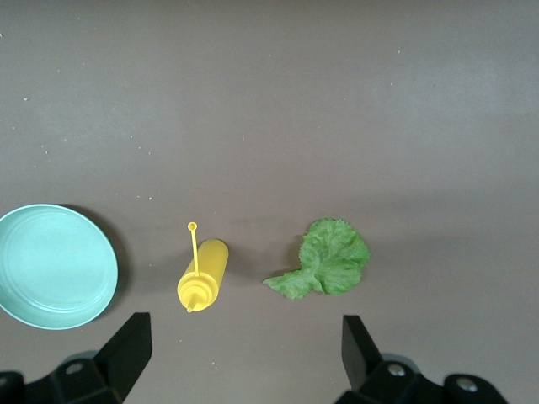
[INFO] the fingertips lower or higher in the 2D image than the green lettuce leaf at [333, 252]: Lower.
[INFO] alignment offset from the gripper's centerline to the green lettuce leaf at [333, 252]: Right: 11.2 cm, down: 5.8 cm.
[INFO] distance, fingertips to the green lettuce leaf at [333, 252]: 36.5 cm.
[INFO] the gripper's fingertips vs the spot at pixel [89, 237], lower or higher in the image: Lower.
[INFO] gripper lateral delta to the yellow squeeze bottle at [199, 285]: Left: 6.9 cm.
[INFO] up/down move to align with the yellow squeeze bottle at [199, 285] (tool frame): Down: 5.7 cm.
